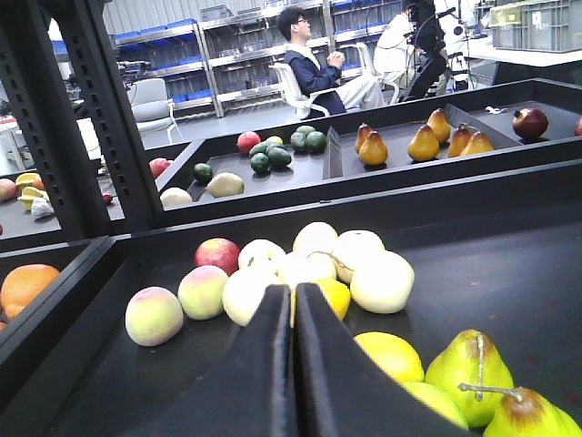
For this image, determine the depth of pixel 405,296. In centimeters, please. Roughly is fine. 57
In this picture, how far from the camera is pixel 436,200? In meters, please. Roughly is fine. 0.80
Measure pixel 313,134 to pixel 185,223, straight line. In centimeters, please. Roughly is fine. 62
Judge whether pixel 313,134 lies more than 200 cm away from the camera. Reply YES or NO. NO
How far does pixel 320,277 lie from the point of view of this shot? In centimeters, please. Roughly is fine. 62
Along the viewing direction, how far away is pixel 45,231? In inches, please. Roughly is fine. 38
